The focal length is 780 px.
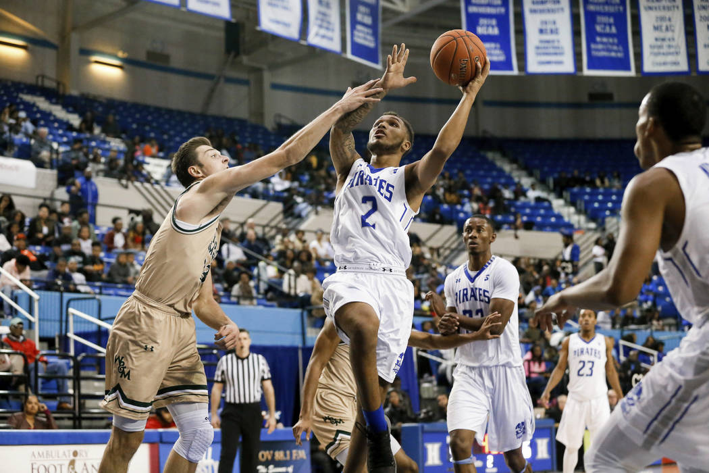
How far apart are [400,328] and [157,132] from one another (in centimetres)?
2086

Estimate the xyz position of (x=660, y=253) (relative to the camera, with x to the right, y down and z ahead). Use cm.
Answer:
(114, 6, 293)

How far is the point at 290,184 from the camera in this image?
2345 cm

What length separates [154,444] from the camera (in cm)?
832

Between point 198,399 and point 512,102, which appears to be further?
point 512,102

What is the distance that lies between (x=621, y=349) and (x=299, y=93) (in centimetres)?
1765

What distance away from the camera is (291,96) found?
3033cm

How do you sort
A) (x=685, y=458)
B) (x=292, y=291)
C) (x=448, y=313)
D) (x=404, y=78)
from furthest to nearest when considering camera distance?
(x=292, y=291), (x=448, y=313), (x=404, y=78), (x=685, y=458)

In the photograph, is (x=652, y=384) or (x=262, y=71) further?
(x=262, y=71)

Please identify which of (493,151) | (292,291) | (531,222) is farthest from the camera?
(493,151)

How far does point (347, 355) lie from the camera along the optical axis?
18.4ft

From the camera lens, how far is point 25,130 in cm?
1853

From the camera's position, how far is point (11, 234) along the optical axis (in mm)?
13516

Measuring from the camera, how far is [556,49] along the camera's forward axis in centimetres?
1700

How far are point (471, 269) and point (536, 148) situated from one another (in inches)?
1086

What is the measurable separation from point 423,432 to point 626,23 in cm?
1138

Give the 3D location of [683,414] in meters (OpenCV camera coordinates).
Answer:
(1.17, 0.63, 2.79)

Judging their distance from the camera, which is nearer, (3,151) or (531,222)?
(3,151)

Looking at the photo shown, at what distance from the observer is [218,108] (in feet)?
95.6

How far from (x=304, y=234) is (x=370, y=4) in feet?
18.7

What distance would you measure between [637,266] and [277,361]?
950cm

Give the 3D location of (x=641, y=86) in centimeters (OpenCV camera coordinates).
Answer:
(1239, -649, 3388)

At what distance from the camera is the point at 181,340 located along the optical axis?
183 inches
